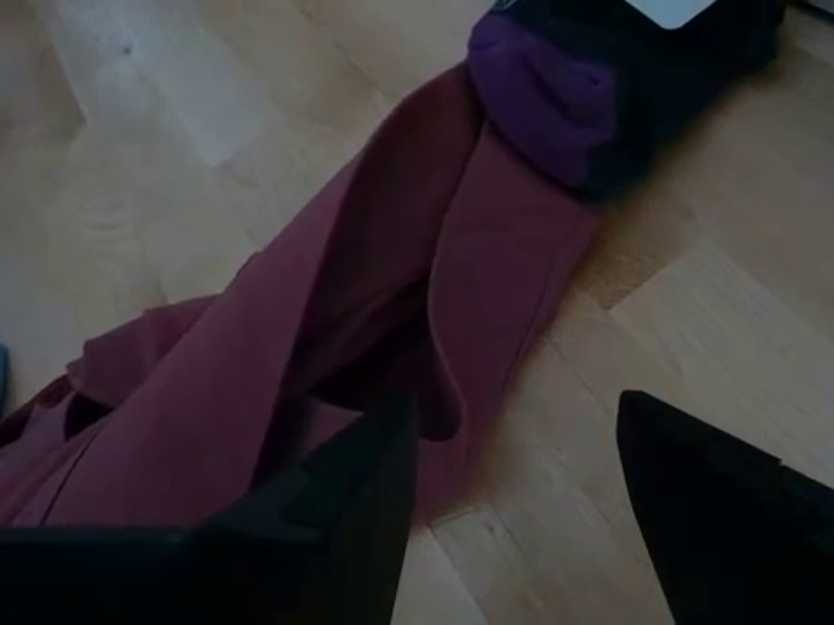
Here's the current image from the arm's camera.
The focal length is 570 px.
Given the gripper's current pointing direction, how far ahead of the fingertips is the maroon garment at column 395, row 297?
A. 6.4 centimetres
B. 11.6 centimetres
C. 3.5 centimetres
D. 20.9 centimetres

A

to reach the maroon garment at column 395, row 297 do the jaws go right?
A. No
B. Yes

A

